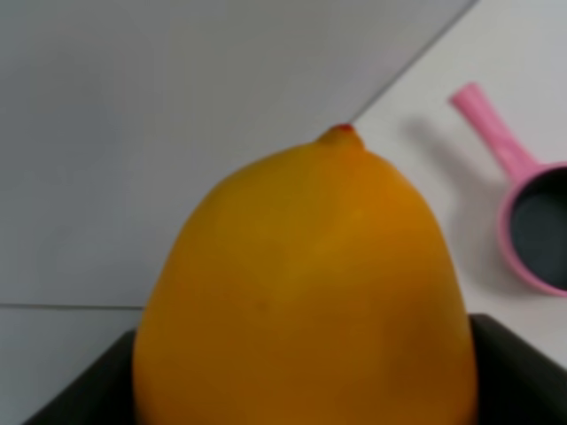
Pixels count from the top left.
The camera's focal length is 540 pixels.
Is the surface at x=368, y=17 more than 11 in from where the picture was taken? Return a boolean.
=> True
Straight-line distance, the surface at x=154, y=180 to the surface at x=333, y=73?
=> Close to 166 mm.
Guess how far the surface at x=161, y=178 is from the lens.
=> About 421 mm from the camera.
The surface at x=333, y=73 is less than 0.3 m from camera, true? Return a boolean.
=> False
